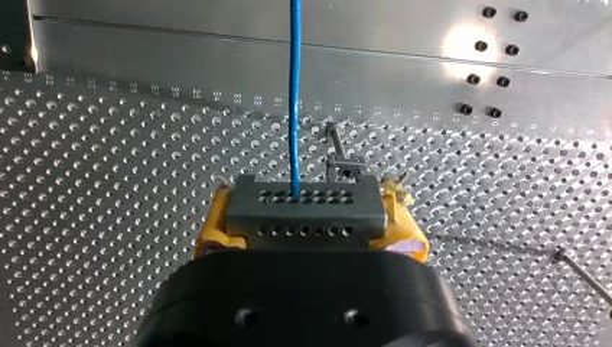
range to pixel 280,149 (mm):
447
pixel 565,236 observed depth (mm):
491
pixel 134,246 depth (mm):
489
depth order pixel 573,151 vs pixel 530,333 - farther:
pixel 530,333
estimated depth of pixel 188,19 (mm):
399
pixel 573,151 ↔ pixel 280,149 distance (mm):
305
